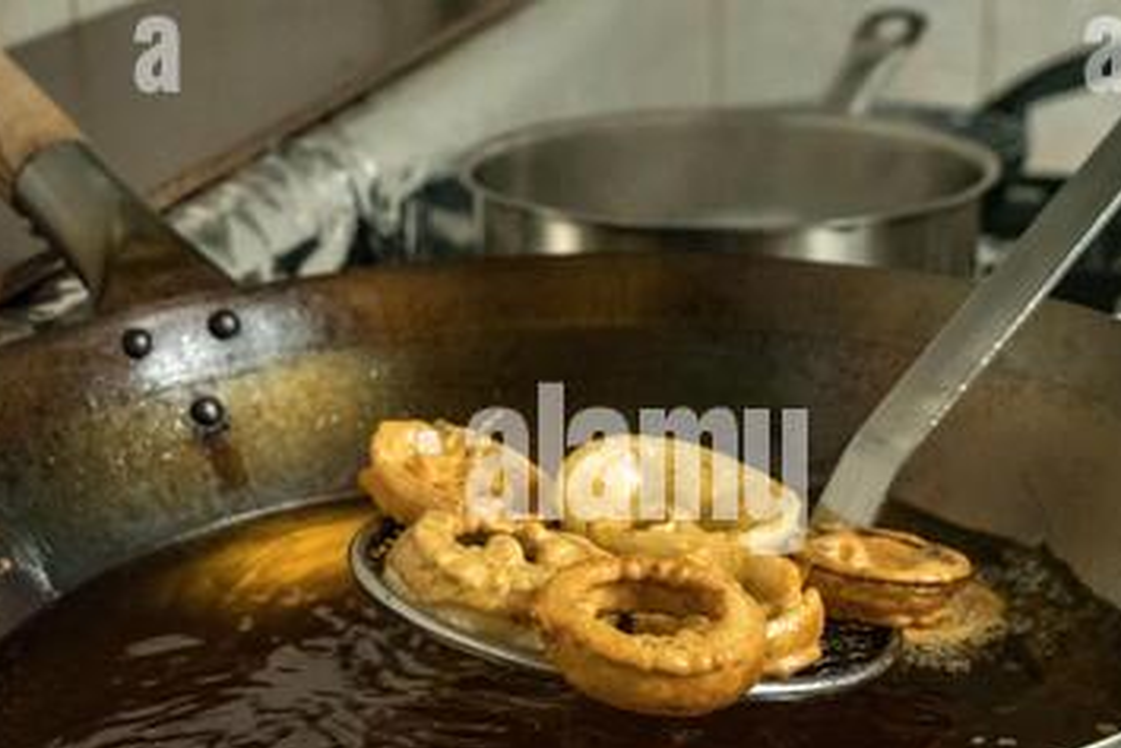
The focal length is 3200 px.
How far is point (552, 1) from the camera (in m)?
1.495
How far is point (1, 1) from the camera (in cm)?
126.3
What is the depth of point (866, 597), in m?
0.863
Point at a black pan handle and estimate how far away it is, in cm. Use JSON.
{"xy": [1056, 77], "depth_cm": 135.9}
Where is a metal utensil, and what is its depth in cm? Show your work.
Position in the image: (818, 683)
Opposite edges: (362, 587), (875, 676)
Size in pixels = sqrt((875 - 362)^2 + (676 - 587)^2) = 521 px
Actual size: about 14.0 cm
Depth = focal length * actual size / size in pixels = 3200 * 14.0 / 521 = 86.0 cm
